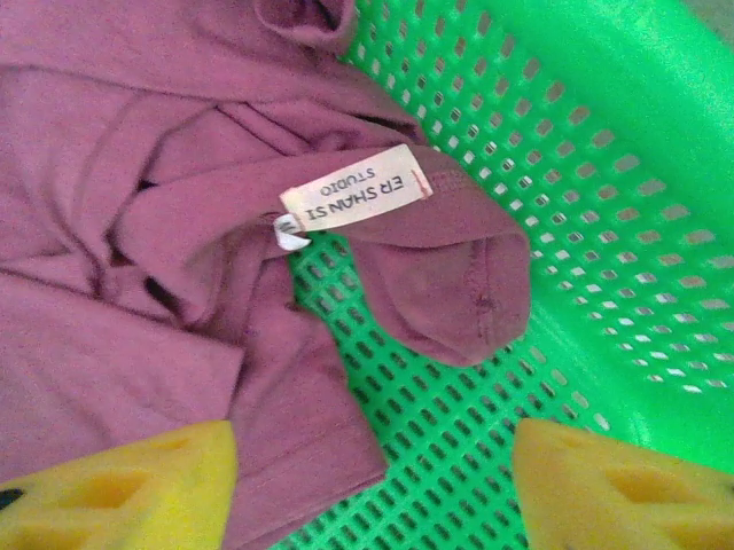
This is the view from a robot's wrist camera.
Measured from the fingertips in the gripper frame, the crumpled maroon t-shirt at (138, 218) lies 7.1 cm left, 2.8 cm up and 5.9 cm forward.
The green basket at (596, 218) sits 7.9 cm from the gripper's fingertips.
Distance from the fingertips to the white neck label: 6.7 cm.
